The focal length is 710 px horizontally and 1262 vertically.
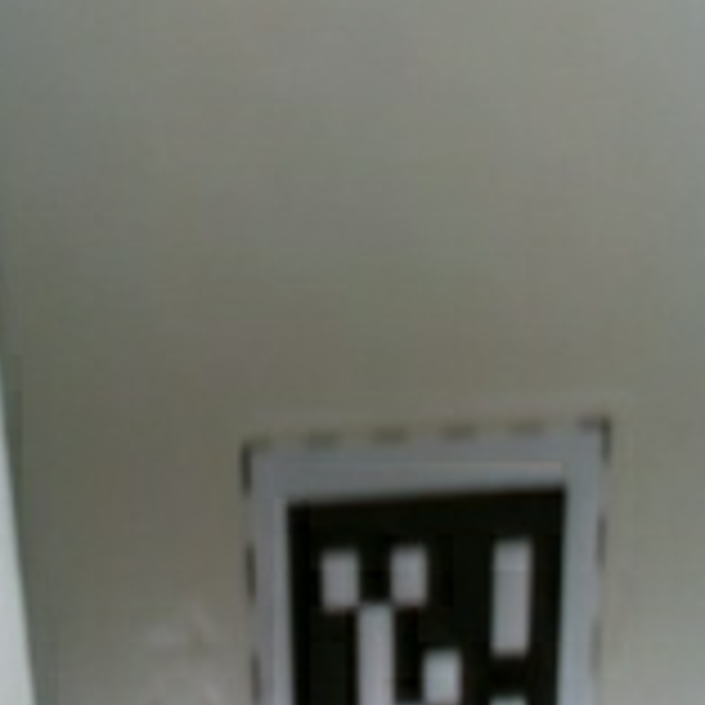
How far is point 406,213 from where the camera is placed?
0.06 meters

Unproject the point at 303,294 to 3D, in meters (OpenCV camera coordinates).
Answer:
(-0.004, -0.003, 0.064)

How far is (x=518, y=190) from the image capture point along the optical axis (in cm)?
6.3

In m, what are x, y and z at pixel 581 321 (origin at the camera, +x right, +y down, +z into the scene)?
(0.021, -0.002, 0.065)

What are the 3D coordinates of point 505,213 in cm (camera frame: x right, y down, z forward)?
(1.4, -0.7, 6.3)

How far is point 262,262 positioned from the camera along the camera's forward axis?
6.3 centimetres

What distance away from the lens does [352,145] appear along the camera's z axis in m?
0.06

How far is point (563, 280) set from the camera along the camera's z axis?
0.06 meters

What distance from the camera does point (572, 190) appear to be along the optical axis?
6.3 cm

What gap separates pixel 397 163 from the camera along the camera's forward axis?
0.06 m

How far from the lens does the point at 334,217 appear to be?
63 millimetres

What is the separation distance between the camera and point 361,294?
6.4 centimetres

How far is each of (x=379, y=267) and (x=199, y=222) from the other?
0.02 meters
